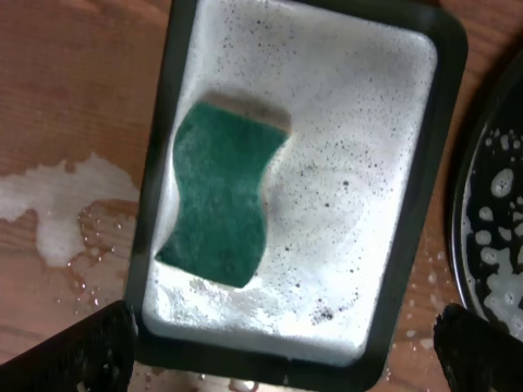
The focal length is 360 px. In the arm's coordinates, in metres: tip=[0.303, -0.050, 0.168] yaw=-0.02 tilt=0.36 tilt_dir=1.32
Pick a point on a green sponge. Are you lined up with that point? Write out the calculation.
Green sponge: at (221, 196)
Spot straight below the gripper: (266, 220)
Error right in the picture ~ -0.030 m
Error up in the picture ~ 0.017 m
Picture right, in the arm's axes = (cos(yaw), sin(yaw)) = (cos(-0.02), sin(-0.02)) = (1.000, -0.020)
Picture up, in the arm's axes = (-sin(yaw), cos(yaw)) = (0.020, 1.000)
Move = error right * picture right + error up * picture up = -0.030 * (1.000, -0.020) + 0.017 * (0.020, 1.000) = (-0.030, 0.018) m
Target = tip + move = (0.303, -0.050) + (-0.030, 0.018) = (0.273, -0.032) m
Length of the move = sqrt((-0.030)**2 + 0.018**2) = 0.035 m
Lined up (within 0.02 m)? 0.035 >= 0.02, so no
